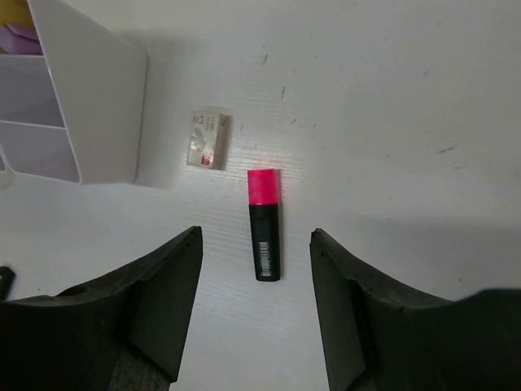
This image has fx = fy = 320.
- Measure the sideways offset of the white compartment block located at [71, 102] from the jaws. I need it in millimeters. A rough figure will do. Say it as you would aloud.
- one hundred fifty-five millimetres to the left
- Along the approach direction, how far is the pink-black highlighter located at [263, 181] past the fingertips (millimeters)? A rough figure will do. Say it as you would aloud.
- one hundred fourteen millimetres
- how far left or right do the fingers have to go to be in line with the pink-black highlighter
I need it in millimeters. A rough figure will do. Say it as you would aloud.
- one millimetre to the right
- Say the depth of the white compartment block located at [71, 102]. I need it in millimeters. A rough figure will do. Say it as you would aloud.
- two hundred fifty-seven millimetres
